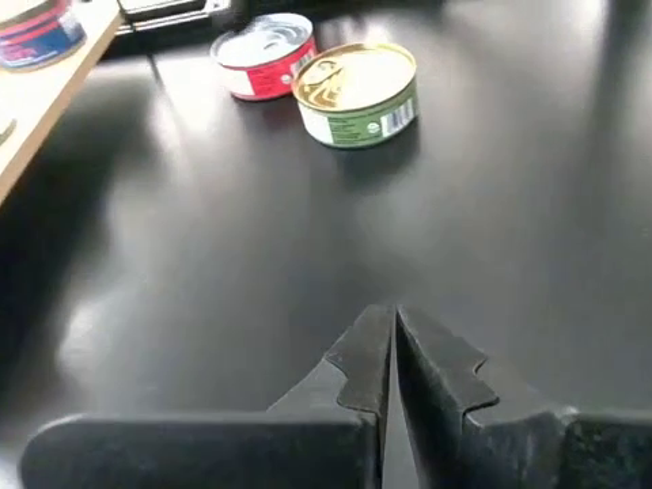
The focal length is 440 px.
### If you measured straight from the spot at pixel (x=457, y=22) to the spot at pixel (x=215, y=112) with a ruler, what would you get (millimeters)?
223 mm.

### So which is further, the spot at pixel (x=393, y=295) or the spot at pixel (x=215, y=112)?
The spot at pixel (x=215, y=112).

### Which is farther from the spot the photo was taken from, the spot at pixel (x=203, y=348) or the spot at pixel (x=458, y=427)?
The spot at pixel (x=203, y=348).

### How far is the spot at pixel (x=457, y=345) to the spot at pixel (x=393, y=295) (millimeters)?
142 mm.

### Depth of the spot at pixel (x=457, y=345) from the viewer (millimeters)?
78 mm.

